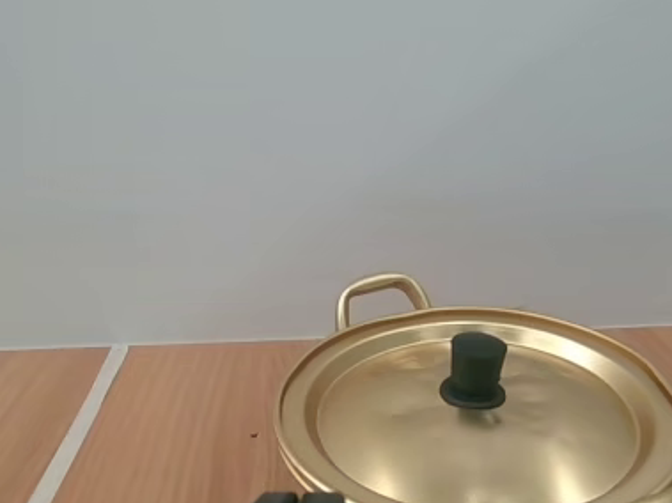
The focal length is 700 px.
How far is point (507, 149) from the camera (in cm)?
43.9
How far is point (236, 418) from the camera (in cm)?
41.4
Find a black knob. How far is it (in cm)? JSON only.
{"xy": [472, 372], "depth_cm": 27.6}
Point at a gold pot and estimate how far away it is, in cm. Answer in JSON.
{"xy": [490, 461], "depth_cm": 25.5}
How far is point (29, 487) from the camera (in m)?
0.36
